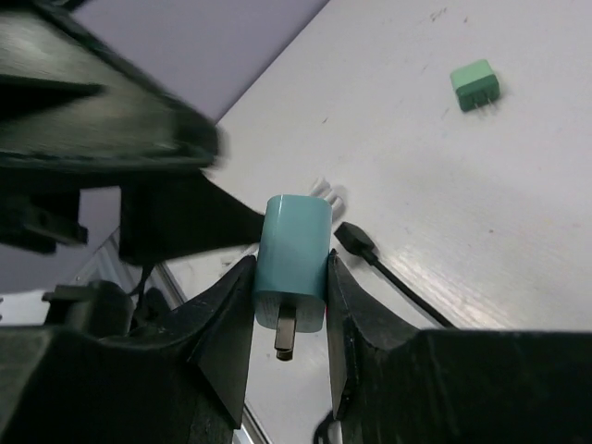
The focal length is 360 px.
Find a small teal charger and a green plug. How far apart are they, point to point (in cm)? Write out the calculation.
Small teal charger: pixel (301, 258), depth ~ 13.0 cm
Green plug: pixel (475, 83), depth ~ 38.4 cm
Difference in the image plane ~ 24.4 cm
Depth difference = 38.4 - 13.0 = 25.4 cm
Straight-line distance = sqrt(difference in the image plane**2 + depth difference**2) = sqrt(24.4**2 + 25.4**2) = 35.2 cm
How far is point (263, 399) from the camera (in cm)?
7.3
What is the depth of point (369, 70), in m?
0.521
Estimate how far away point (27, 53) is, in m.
0.098
